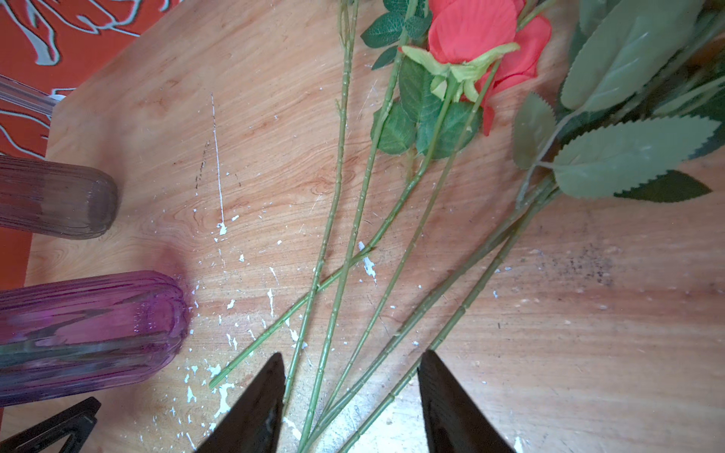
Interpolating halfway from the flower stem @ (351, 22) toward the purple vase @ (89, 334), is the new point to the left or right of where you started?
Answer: left
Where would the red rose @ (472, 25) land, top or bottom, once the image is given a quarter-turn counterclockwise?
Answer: top
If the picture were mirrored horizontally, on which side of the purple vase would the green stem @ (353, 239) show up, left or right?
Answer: left
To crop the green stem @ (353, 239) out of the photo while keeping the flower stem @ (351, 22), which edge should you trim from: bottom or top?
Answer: bottom
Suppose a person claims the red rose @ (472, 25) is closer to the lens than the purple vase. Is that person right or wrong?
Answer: right
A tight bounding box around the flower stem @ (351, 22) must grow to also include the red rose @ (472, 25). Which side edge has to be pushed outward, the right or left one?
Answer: right
